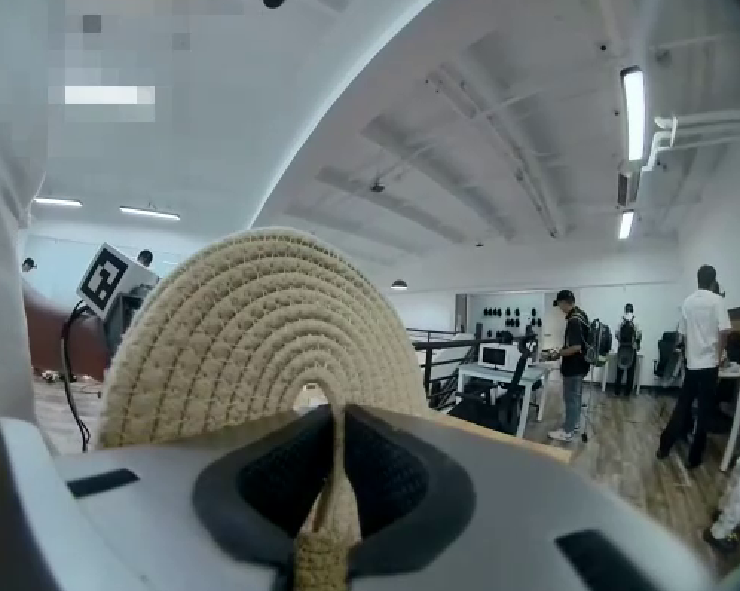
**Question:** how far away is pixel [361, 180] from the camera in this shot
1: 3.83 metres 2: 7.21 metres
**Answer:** 1

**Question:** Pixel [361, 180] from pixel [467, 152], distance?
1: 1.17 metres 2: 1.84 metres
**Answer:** 2

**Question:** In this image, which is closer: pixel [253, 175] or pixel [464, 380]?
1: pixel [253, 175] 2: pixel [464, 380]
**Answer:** 2

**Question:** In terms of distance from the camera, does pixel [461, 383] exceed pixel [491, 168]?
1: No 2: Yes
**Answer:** 1

